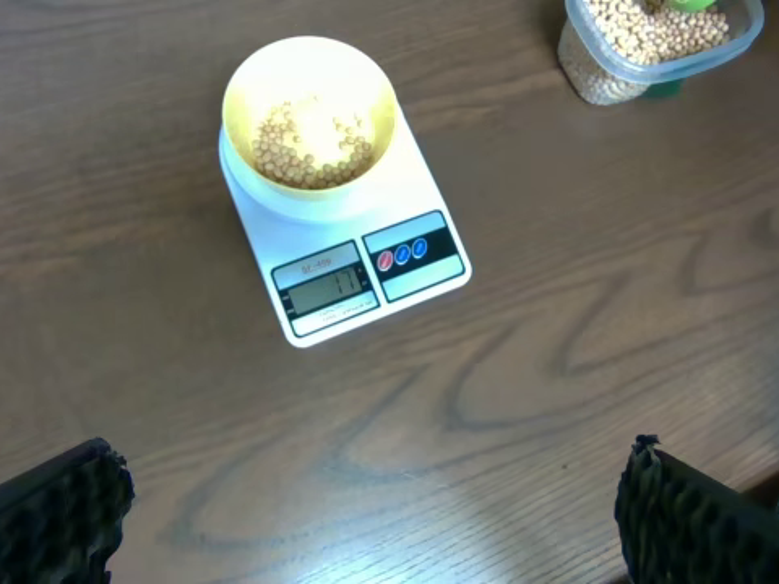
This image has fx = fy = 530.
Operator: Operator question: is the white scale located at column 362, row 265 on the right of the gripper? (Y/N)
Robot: N
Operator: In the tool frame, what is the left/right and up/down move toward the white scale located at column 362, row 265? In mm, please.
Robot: The in-plane displacement from the gripper axis to the white scale located at column 362, row 265 amounts to 13 millimetres to the left and 85 millimetres down.
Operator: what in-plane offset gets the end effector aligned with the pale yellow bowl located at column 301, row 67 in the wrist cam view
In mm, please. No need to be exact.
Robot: To face the pale yellow bowl head-on, the hand should translate 57 millimetres to the left and 51 millimetres up.
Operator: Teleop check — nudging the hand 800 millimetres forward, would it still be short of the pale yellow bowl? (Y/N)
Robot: N
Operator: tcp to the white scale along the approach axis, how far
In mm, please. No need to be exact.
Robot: In the gripper's forward direction, the gap from the tips to the white scale measures 296 millimetres.
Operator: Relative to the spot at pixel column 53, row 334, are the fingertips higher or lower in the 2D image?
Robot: The fingertips are lower in the 2D image.
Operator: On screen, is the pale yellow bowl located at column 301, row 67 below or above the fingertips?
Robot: In the photo, the pale yellow bowl located at column 301, row 67 is above the fingertips.
